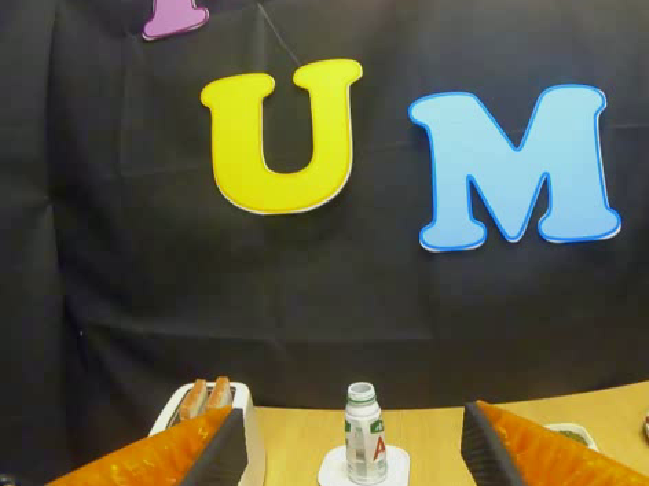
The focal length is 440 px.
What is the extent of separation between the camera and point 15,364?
69.7 cm

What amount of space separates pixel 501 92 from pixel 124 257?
0.799m

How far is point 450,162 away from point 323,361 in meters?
0.462

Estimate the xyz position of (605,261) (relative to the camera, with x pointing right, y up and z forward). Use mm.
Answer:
(494, -43, 670)

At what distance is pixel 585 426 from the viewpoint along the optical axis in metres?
0.625

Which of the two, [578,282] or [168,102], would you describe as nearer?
[578,282]

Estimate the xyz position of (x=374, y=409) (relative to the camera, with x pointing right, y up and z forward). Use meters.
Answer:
(0.060, -0.247, 0.530)

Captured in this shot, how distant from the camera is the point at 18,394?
67.9 cm

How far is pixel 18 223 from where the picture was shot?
30.07 inches

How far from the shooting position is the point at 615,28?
583mm

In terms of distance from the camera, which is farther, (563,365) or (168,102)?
(168,102)

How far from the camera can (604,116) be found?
622mm

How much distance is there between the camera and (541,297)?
70.2 cm

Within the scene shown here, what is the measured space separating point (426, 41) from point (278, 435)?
32.30 inches

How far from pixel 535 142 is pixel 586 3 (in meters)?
0.344

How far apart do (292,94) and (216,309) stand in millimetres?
476

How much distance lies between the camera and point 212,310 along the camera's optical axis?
2.698 feet

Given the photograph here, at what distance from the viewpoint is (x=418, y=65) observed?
0.679 metres

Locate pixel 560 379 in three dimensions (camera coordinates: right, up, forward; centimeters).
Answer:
(44.7, -31.0, 73.0)

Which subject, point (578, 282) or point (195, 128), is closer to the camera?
point (578, 282)

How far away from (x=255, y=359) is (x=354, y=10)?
76.5cm
